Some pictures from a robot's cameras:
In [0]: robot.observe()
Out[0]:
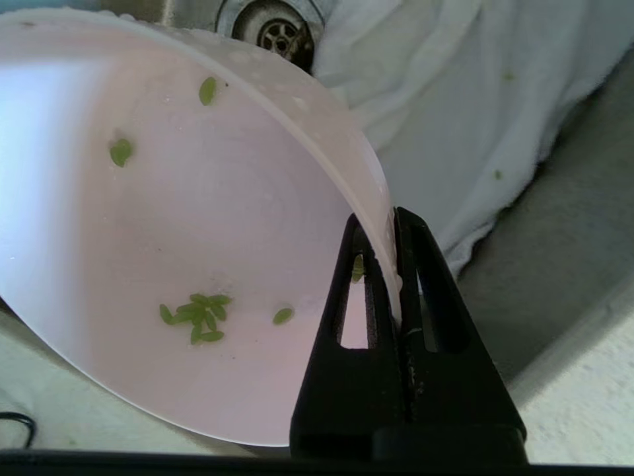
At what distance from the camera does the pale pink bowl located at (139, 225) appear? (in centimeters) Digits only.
19.4
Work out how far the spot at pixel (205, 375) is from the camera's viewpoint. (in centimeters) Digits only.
19.5
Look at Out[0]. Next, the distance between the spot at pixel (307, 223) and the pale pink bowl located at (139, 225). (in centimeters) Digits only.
7.7
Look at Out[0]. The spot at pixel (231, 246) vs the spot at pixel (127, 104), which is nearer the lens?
spot at pixel (127, 104)
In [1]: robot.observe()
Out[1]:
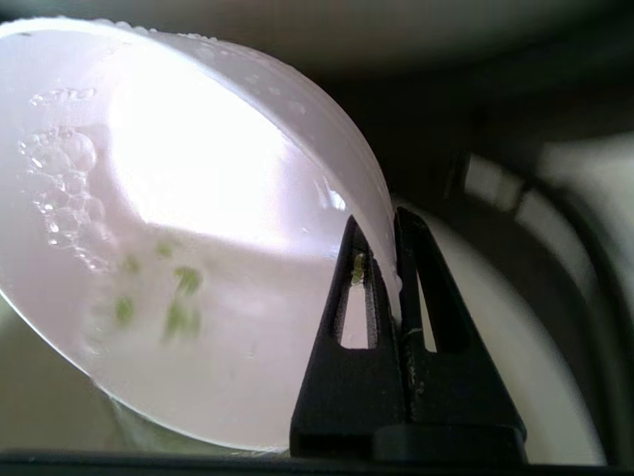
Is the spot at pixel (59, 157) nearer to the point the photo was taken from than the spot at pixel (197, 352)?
yes
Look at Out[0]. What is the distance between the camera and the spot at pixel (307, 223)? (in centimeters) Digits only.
17.9
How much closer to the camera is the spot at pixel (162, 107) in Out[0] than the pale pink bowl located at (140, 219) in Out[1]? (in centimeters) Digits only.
3.4
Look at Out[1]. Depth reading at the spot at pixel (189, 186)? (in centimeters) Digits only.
18.9
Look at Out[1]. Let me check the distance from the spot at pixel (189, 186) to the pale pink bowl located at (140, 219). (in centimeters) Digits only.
3.1
